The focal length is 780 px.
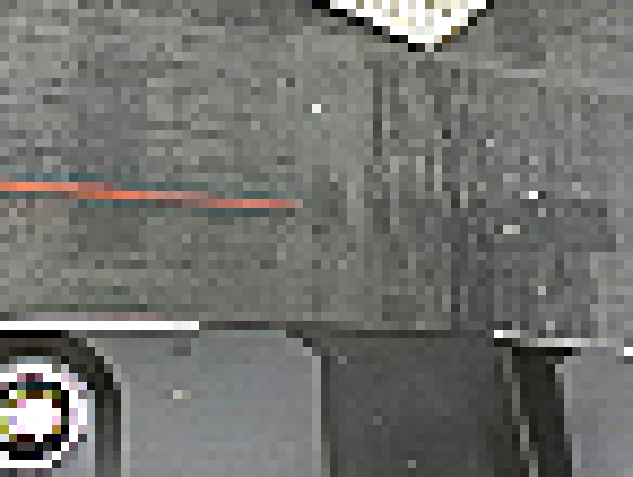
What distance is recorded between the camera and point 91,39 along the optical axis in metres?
0.768

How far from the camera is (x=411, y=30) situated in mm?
895

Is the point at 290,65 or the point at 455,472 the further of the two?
the point at 290,65

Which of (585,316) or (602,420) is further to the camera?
(585,316)

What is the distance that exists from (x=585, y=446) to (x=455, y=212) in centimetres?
38.1

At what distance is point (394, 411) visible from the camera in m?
0.543

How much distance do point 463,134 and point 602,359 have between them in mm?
400

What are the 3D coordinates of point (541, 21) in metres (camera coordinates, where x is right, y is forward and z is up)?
(0.295, 1.021, 0.283)

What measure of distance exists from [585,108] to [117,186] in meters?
0.618

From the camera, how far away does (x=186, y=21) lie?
2.671 ft

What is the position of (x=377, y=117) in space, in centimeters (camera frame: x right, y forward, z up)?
(6.9, 88.4, 13.7)

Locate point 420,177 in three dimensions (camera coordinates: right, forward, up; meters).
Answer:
(0.119, 0.889, 0.069)

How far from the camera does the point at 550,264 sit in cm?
93.6

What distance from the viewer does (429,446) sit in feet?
1.782

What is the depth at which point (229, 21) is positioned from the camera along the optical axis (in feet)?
2.738

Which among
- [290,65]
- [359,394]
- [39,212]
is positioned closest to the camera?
[359,394]

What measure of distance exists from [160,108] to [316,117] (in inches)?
6.69

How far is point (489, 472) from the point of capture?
0.553 m

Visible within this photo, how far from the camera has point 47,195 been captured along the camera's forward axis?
71.6cm

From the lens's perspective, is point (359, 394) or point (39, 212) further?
point (39, 212)

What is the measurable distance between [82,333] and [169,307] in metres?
0.293

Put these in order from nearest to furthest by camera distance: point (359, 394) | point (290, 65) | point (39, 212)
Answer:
point (359, 394), point (39, 212), point (290, 65)

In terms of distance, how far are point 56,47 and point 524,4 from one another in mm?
594
